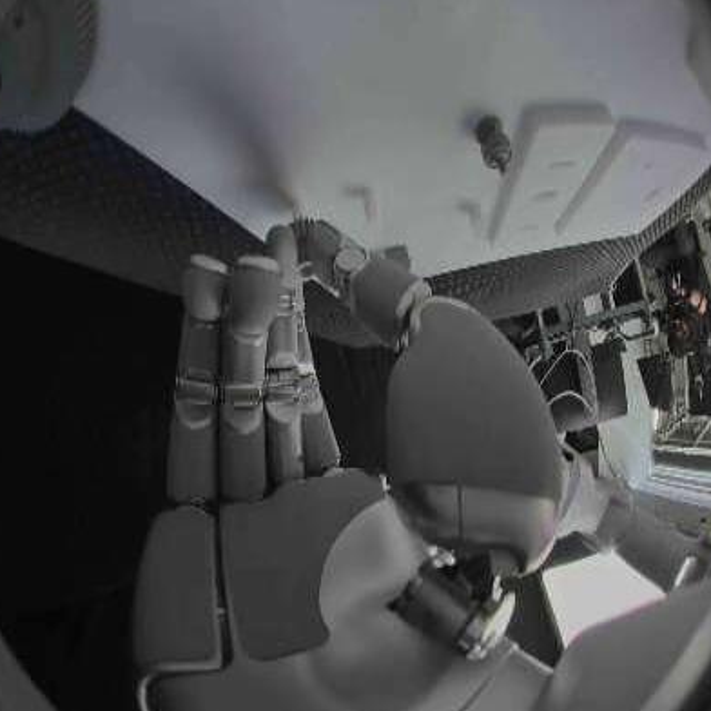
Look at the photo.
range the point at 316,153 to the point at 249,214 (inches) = 2.2
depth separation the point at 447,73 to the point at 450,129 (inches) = 0.9
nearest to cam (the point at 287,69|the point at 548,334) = point at 287,69
